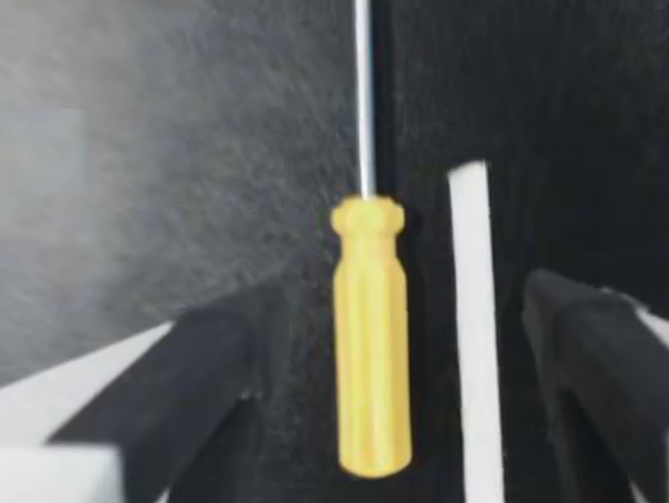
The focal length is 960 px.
1. What distance separates pixel (189, 32) from pixel (192, 14) in inches? Return JSON.
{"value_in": 0.2}
2. What is the distance between pixel (408, 434) and pixel (305, 163), measured point to point in inches? Return JSON.
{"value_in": 2.9}
3. From the camera, how far is pixel (192, 14) in inches? Return JSON.
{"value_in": 9.9}
4. Please tell me the depth of pixel (561, 123) as seen from the camera. Measure in inches. Return JSON.
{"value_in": 9.5}
5. Depth to pixel (189, 32), please. Measure in inches. Return JSON.
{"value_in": 10.0}
6. Tell me how far into the scene pixel (428, 253) sits, measured from the camera. Measure in inches. Return JSON.
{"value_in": 9.7}
7. Pixel (493, 316): less than 20 in from camera? Return JSON.
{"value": true}
